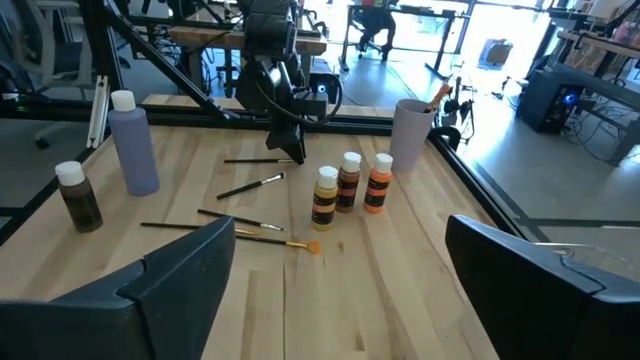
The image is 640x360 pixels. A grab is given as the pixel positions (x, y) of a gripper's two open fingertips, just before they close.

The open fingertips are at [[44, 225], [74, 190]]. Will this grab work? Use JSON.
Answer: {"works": false, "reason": "finger_hits_object"}

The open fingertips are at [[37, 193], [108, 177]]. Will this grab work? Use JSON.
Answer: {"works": true}

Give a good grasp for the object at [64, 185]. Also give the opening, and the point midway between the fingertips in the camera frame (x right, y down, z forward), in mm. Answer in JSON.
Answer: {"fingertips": [[50, 192], [98, 180]], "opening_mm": 53, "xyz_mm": [-316, 13, 419]}

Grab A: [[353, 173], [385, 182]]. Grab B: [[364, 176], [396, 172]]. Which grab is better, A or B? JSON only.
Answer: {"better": "B", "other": "slips"}

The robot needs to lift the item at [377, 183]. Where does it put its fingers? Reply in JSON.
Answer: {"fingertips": [[364, 171], [396, 179]]}

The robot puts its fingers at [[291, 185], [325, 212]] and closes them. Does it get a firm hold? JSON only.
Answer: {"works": false, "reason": "misses"}

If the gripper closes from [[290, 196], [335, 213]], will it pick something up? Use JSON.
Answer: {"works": false, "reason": "misses"}

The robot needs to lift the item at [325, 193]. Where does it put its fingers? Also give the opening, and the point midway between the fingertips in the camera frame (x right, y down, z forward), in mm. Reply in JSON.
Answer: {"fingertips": [[307, 187], [344, 192]], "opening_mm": 53, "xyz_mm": [11, 19, 467]}

